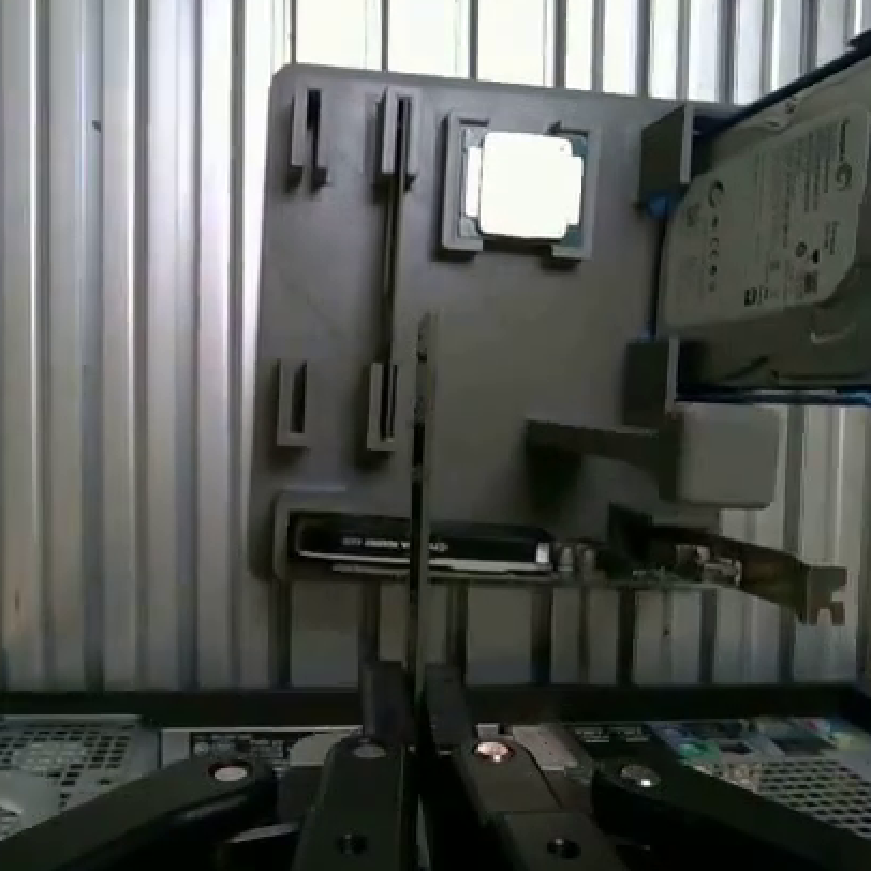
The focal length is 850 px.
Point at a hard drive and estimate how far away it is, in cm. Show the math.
Position in the image: (824, 245)
Opposite edges: (823, 81), (829, 387)
Apparent size = √((829 - 823)² + (387 - 81)²) = 306 px
Real size ≈ 9.7 cm
Depth = focal length × real size / apparent size = 850 × 9.7 / 306 = 26.9 cm
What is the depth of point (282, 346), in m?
0.354
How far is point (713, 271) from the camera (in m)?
0.319
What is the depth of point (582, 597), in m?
0.383
